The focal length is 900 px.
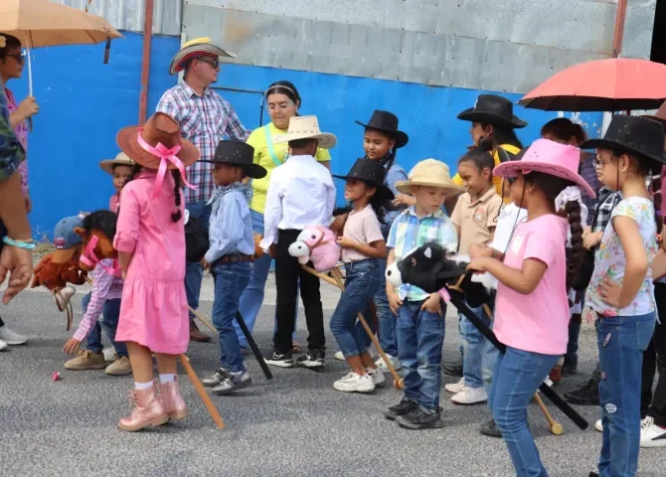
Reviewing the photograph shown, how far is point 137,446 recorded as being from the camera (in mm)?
4656

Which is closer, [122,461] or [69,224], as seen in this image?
[122,461]

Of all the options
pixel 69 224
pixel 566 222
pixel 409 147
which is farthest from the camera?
pixel 409 147

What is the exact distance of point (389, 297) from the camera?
5.34 metres

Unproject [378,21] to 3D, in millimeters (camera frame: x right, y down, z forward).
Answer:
(554, -2658, 11023)

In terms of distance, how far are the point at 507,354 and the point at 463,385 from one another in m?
2.28

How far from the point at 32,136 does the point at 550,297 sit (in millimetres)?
8314

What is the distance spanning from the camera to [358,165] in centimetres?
610

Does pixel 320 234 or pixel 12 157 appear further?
pixel 320 234

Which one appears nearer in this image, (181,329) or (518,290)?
(518,290)

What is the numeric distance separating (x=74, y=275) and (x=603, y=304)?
3553 mm

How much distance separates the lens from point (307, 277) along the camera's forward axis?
21.8ft

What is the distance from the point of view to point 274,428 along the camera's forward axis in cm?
514

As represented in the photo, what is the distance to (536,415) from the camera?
5.83 meters

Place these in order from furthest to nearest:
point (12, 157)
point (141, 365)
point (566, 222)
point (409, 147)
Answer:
point (409, 147)
point (141, 365)
point (566, 222)
point (12, 157)

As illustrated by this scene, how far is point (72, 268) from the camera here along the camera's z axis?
608 cm

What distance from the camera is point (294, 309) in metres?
6.74

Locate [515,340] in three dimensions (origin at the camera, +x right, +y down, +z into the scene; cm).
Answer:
(79, 44, 392)

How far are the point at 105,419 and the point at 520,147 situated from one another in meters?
3.40

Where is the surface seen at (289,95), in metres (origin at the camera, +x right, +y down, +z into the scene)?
(-0.34, -1.12, 7.04)

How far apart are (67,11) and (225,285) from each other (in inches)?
94.6

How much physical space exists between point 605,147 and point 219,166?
2.67m

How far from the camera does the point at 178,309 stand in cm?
512
